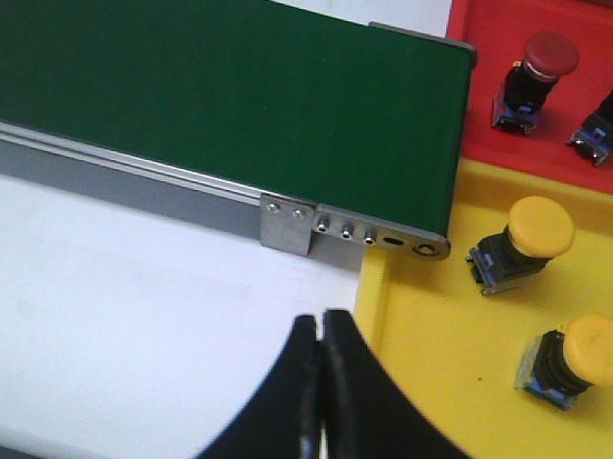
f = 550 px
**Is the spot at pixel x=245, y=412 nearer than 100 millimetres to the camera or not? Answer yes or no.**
Yes

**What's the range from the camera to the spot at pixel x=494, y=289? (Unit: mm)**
About 358 millimetres

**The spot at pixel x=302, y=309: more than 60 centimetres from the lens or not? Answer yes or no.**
No

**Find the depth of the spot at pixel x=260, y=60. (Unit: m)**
About 0.356 metres

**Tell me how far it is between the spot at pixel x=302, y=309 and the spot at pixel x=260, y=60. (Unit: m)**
About 0.165 metres

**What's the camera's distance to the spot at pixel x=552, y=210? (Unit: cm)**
About 31.1 centimetres

